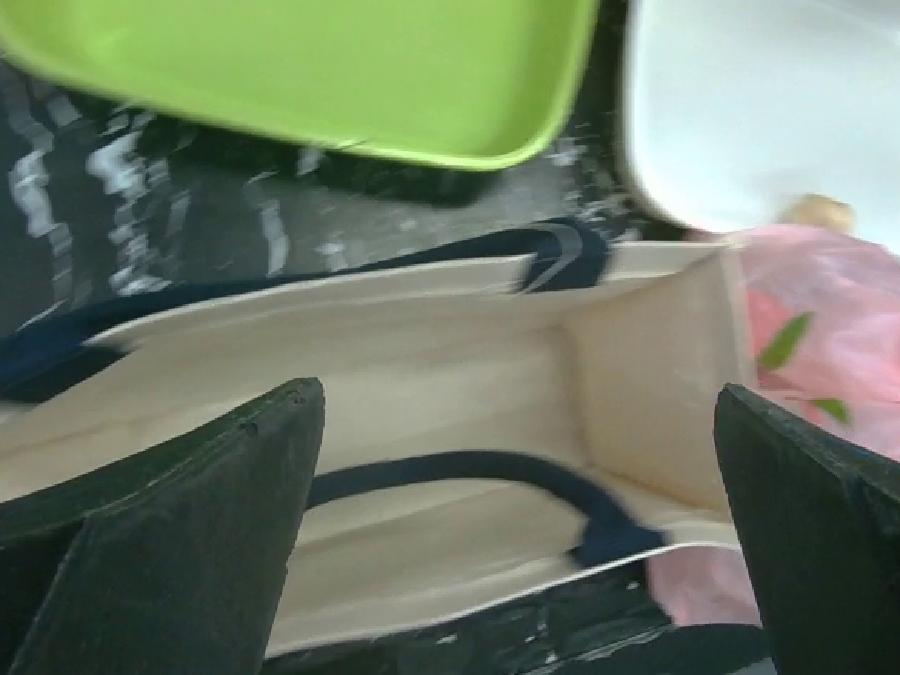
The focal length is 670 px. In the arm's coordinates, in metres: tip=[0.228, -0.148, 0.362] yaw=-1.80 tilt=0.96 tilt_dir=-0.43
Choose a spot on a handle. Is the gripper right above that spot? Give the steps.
Handle: pixel (33, 363)
Spot straight below the gripper: (391, 365)
Error right in the picture ~ -0.133 m
Error up in the picture ~ 0.005 m
Picture right, in the arm's axes = (cos(yaw), sin(yaw)) = (cos(-1.80), sin(-1.80)) = (-0.227, -0.974)
Picture up, in the arm's axes = (-sin(yaw), cos(yaw)) = (0.974, -0.227)
Move = error right * picture right + error up * picture up = -0.133 * (-0.227, -0.974) + 0.005 * (0.974, -0.227) = (0.035, 0.128) m
Target = tip + move = (0.228, -0.148) + (0.035, 0.128) = (0.263, -0.020) m
Distance to move = sqrt(0.035**2 + 0.128**2) = 0.133 m
Lined up (within 0.02 m)? 0.133 >= 0.02, so no
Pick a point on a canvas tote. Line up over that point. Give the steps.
Canvas tote: pixel (522, 355)
Spot straight below the gripper: (391, 365)
Error right in the picture ~ 0.097 m
Error up in the picture ~ 0.007 m
Picture right, in the arm's axes = (cos(yaw), sin(yaw)) = (cos(-1.80), sin(-1.80)) = (-0.227, -0.974)
Picture up, in the arm's axes = (-sin(yaw), cos(yaw)) = (0.974, -0.227)
Move = error right * picture right + error up * picture up = 0.097 * (-0.227, -0.974) + 0.007 * (0.974, -0.227) = (-0.015, -0.096) m
Target = tip + move = (0.228, -0.148) + (-0.015, -0.096) = (0.213, -0.244) m
Distance to move = sqrt((-0.015)**2 + (-0.096)**2) = 0.097 m
Lined up before moving (within 0.02 m)? 0.097 >= 0.02, so no
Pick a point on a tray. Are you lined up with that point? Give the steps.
Tray: pixel (396, 49)
Spot straight below the gripper: (391, 365)
Error right in the picture ~ -0.001 m
Error up in the picture ~ 0.233 m
Picture right, in the arm's axes = (cos(yaw), sin(yaw)) = (cos(-1.80), sin(-1.80)) = (-0.227, -0.974)
Picture up, in the arm's axes = (-sin(yaw), cos(yaw)) = (0.974, -0.227)
Move = error right * picture right + error up * picture up = -0.001 * (-0.227, -0.974) + 0.233 * (0.974, -0.227) = (0.227, -0.052) m
Target = tip + move = (0.228, -0.148) + (0.227, -0.052) = (0.455, -0.200) m
Distance to move = sqrt(0.227**2 + (-0.052)**2) = 0.233 m
Lined up (within 0.02 m)? 0.233 >= 0.02, so no
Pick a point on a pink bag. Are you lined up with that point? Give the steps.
Pink bag: pixel (894, 357)
Spot straight below the gripper: (391, 365)
Error right in the picture ~ 0.256 m
Error up in the picture ~ 0.007 m
Picture right, in the arm's axes = (cos(yaw), sin(yaw)) = (cos(-1.80), sin(-1.80)) = (-0.227, -0.974)
Picture up, in the arm's axes = (-sin(yaw), cos(yaw)) = (0.974, -0.227)
Move = error right * picture right + error up * picture up = 0.256 * (-0.227, -0.974) + 0.007 * (0.974, -0.227) = (-0.051, -0.251) m
Target = tip + move = (0.228, -0.148) + (-0.051, -0.251) = (0.177, -0.399) m
Distance to move = sqrt((-0.051)**2 + (-0.251)**2) = 0.256 m
Lined up (within 0.02 m)? 0.256 >= 0.02, so no
